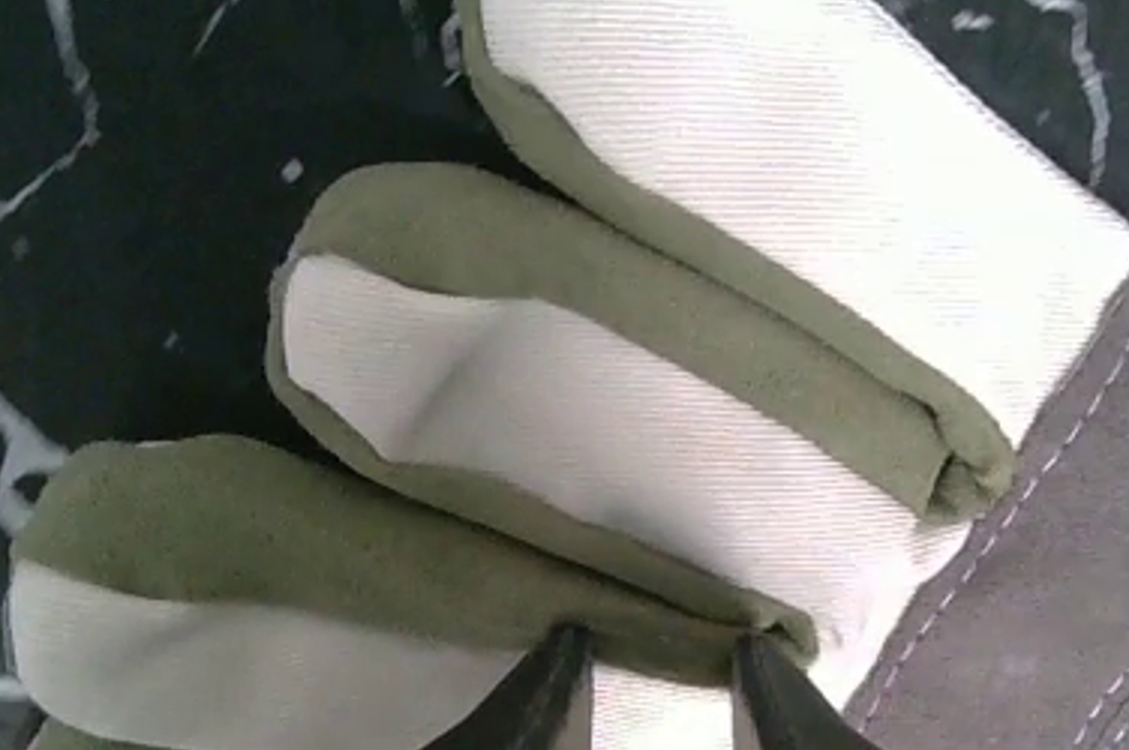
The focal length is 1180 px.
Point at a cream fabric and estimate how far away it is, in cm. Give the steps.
Location: (710, 55)
Opposite edges: (722, 225), (872, 4)
Apparent span = √((872 − 722)² + (225 − 4)²) = 267 px
Actual span ≈ 2.7 cm
Distance from the camera = focal length × actual span ÷ apparent span = 1180 × 2.7 ÷ 267 = 11.9 cm
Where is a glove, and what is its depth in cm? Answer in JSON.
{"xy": [845, 385], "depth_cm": 13.7}
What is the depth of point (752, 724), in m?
0.129
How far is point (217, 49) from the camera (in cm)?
11.5
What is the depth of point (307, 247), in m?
0.118
